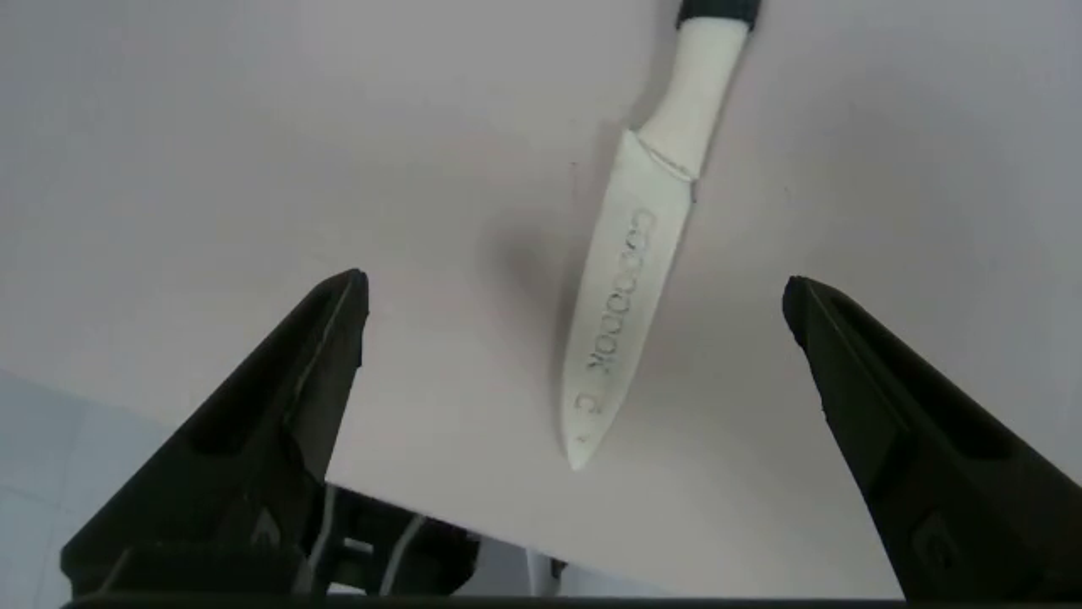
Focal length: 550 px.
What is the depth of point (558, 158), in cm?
21.0
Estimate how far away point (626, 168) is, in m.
0.202
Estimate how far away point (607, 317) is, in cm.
21.1
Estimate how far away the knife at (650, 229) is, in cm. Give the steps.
True size ≈ 3.1 cm
Endpoints: (601, 212), (679, 239)
Apparent size = √((679 - 601)² + (239 - 212)²) = 83 px
Depth = focal length · true size / apparent size = 550 · 3.1 / 83 = 20.5 cm
